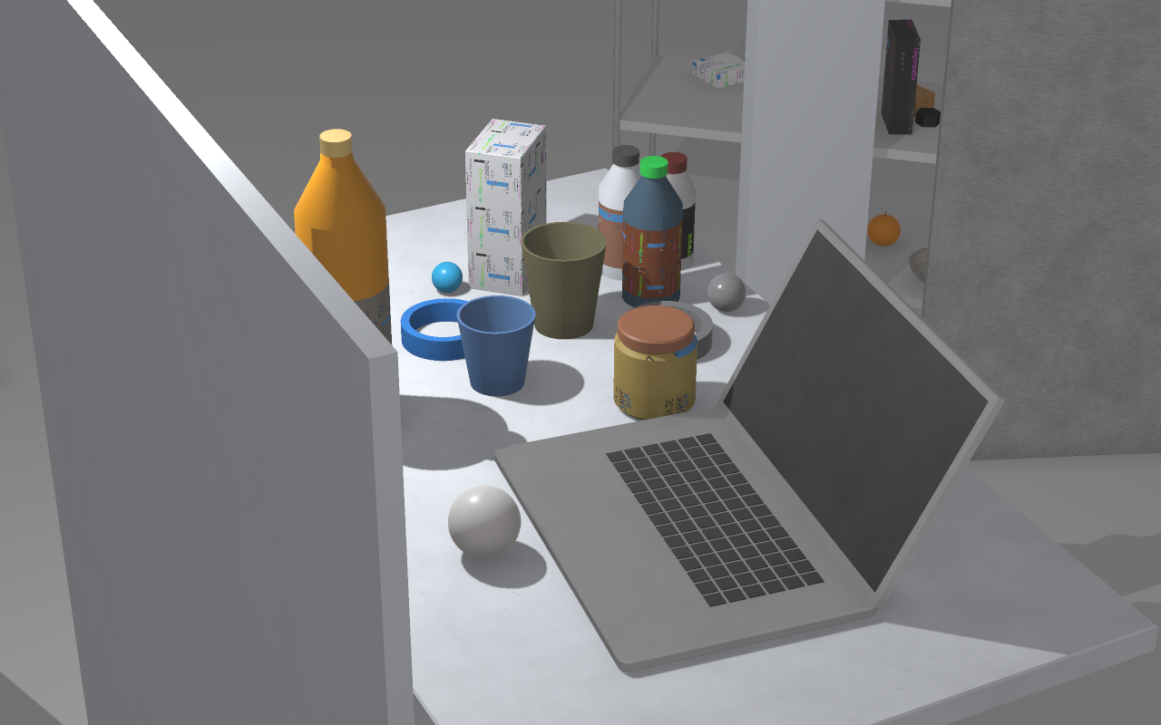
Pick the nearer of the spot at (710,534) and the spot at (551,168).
The spot at (710,534).
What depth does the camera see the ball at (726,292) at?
About 2.38 meters.
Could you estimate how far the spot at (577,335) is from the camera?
About 2.35 meters.
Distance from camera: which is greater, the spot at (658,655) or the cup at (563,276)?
The cup at (563,276).
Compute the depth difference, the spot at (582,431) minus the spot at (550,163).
About -2.20 meters.
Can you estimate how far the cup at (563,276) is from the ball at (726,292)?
About 0.19 meters.
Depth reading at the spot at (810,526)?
About 2.03 meters.
